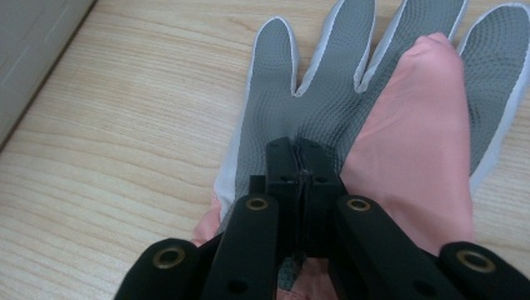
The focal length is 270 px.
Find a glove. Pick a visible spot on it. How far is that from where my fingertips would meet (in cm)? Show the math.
Where the fingertips would meet: pixel (286, 165), depth: about 11.2 cm
Glove: pixel (394, 108), depth: about 10.3 cm
Forward = object depth - fingertip depth = 10.3 - 11.2 = -0.9 cm
Right of the fingertips: about 4.0 cm
Down from the fingertips: about -2.2 cm
Total distance = sqrt(forward^2 + right^2 + down^2) = sqrt((-0.9)^2 + 4.0^2 + (-2.2)^2) = 4.7 cm
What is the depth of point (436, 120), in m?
0.093
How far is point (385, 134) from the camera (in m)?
0.100
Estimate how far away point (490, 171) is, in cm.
11.7
